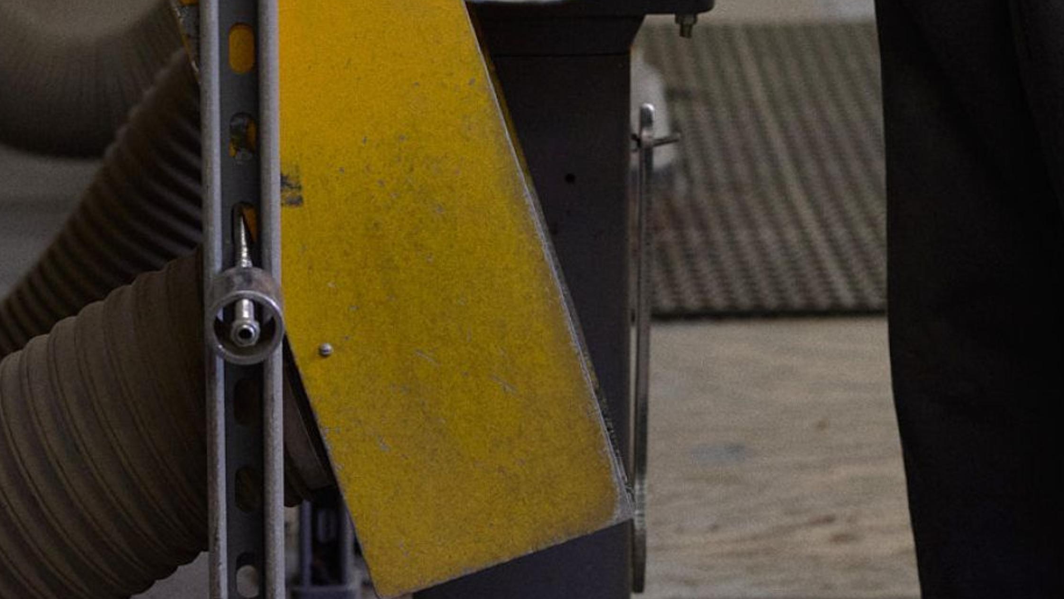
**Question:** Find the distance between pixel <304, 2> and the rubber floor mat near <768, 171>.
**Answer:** 193 cm.

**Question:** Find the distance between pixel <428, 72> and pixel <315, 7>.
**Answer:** 8 cm.

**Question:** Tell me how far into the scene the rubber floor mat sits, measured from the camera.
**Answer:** 411 cm.

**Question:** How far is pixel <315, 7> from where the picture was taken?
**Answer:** 222 cm.

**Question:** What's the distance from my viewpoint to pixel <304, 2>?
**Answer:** 222 cm.

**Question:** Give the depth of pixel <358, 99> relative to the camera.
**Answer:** 223 cm.

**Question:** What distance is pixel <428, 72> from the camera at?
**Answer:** 223 cm.

